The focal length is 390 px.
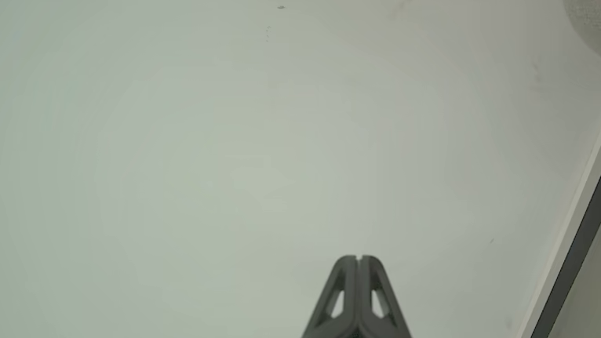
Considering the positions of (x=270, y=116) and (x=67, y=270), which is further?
(x=67, y=270)

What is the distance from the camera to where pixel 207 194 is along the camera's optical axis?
0.683 metres

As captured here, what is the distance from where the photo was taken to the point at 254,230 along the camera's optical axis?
69.7 cm

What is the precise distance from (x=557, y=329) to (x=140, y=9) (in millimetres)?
927

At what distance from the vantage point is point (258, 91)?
61.8cm

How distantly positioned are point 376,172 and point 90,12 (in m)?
0.457

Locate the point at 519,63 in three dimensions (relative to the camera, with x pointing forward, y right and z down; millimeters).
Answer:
(562, 321, -159)

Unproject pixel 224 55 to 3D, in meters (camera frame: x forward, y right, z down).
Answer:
(0.607, -0.106, -0.157)

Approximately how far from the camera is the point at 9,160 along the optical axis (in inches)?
27.24

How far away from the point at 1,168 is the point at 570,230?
38.40 inches

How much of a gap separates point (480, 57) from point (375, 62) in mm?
154

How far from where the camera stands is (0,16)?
0.620 meters

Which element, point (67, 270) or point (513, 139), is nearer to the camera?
point (513, 139)

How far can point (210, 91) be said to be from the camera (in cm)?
62.6

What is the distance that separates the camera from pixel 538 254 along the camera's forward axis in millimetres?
653

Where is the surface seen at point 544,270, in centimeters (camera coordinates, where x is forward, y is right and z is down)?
(66.3, 46.8, 18.9)

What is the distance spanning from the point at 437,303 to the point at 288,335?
317 millimetres

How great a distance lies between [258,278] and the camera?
729 mm

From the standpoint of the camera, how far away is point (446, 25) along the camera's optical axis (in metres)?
0.559

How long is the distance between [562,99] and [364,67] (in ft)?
1.028

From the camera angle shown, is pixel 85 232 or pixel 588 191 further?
pixel 85 232
